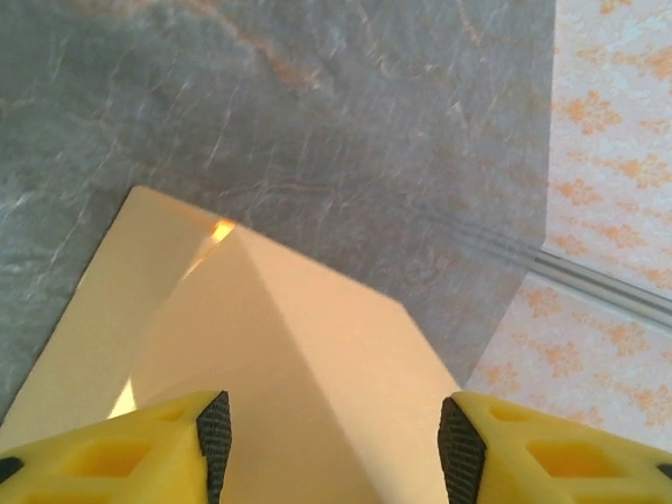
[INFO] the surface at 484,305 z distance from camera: 56.8cm
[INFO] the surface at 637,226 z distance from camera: 56.2cm
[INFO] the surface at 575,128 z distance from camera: 47.8cm
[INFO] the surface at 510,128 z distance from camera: 39.4cm
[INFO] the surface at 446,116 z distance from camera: 29.1cm
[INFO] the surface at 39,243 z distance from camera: 12.7cm
